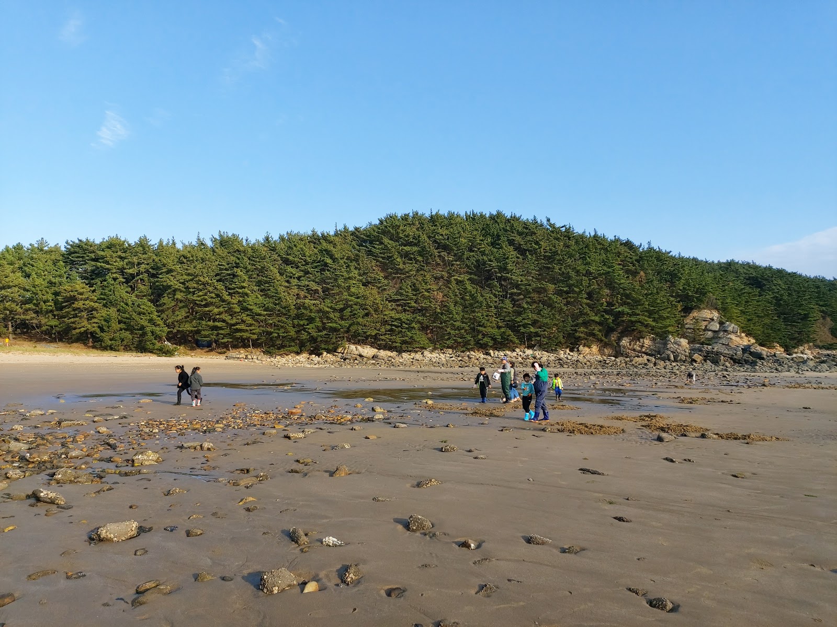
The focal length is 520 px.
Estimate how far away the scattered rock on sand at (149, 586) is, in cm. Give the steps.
Endpoints: (135, 591), (160, 581)
Physical size ≈ 23.3 cm
Apparent size = √((160 − 135)² + (591 − 581)²) = 27 px
Depth = focal length × physical size ÷ apparent size = 520 × 23.3 ÷ 27 = 448.7 cm
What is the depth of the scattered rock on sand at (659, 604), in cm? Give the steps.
Endpoints: (647, 599), (675, 607)
Physical size ≈ 22.9 cm
Apparent size = √((675 − 647)² + (607 − 599)²) = 29 px
Depth = focal length × physical size ÷ apparent size = 520 × 22.9 ÷ 29 = 410.6 cm
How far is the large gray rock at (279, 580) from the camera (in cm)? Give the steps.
Endpoints: (260, 588), (296, 577)
Physical size ≈ 32.3 cm
Apparent size = √((296 − 260)² + (588 − 577)²) = 38 px
Depth = focal length × physical size ÷ apparent size = 520 × 32.3 ÷ 38 = 442.0 cm
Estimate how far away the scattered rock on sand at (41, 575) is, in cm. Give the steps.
Endpoints: (26, 579), (54, 569)
Physical size ≈ 27.2 cm
Apparent size = √((54 − 26)² + (579 − 569)²) = 30 px
Depth = focal length × physical size ÷ apparent size = 520 × 27.2 ÷ 30 = 471.5 cm
